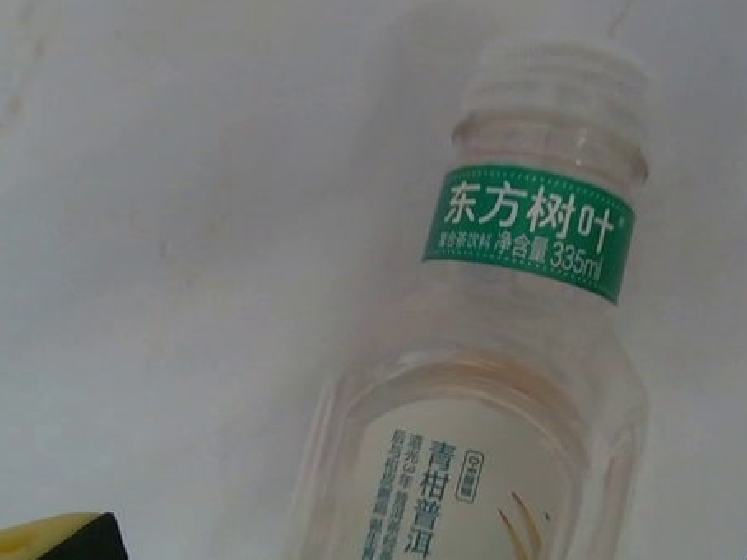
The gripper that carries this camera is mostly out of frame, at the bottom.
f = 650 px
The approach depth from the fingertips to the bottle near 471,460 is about 12 mm.
